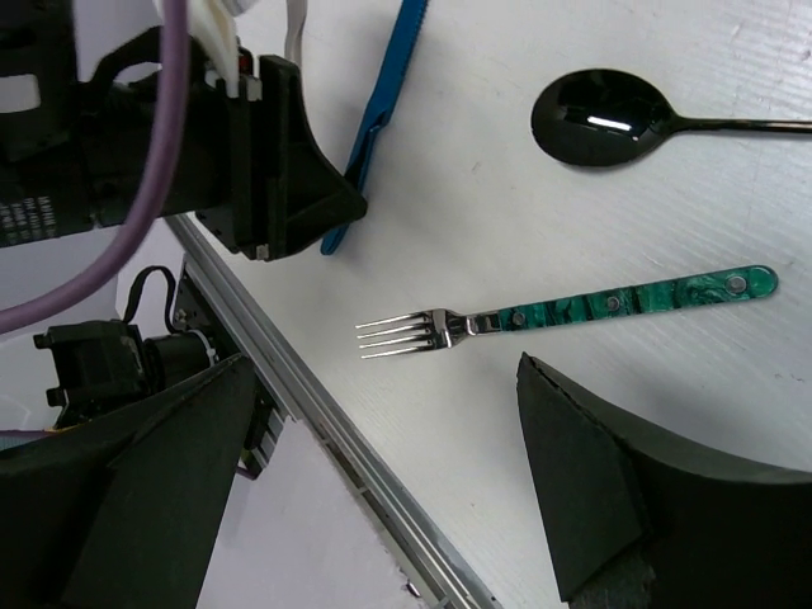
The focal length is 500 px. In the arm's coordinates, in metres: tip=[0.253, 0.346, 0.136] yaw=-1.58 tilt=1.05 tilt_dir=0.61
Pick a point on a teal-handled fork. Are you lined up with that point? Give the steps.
Teal-handled fork: at (438, 329)
Spot straight below the gripper: (575, 330)
Offset right in the image ≈ -0.083 m
Offset up in the image ≈ -0.008 m
Image right, in the arm's axes = (cos(yaw), sin(yaw)) = (cos(-1.58), sin(-1.58)) = (-0.009, -1.000)
Image up, in the arm's axes = (-sin(yaw), cos(yaw)) = (1.000, -0.009)
Move = offset right × image right + offset up × image up = -0.083 × (-0.009, -1.000) + (-0.008) × (1.000, -0.009) = (-0.007, 0.083) m
Goal = tip + move = (0.253, 0.346) + (-0.007, 0.083) = (0.246, 0.429) m
Length of the move = √((-0.007)² + 0.083²) = 0.083 m
Lined up (within 0.02 m)? 0.083 ≥ 0.02, so no
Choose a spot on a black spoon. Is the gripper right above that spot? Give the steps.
Black spoon: at (599, 117)
Spot straight below the gripper: (575, 330)
Offset right in the image ≈ 0.017 m
Offset up in the image ≈ 0.090 m
Image right, in the arm's axes = (cos(yaw), sin(yaw)) = (cos(-1.58), sin(-1.58)) = (-0.009, -1.000)
Image up, in the arm's axes = (-sin(yaw), cos(yaw)) = (1.000, -0.009)
Move = offset right × image right + offset up × image up = 0.017 × (-0.009, -1.000) + 0.090 × (1.000, -0.009) = (0.090, -0.018) m
Goal = tip + move = (0.253, 0.346) + (0.090, -0.018) = (0.343, 0.328) m
Length of the move = √(0.090² + (-0.018)²) = 0.092 m
Lined up (within 0.02 m)? 0.092 ≥ 0.02, so no
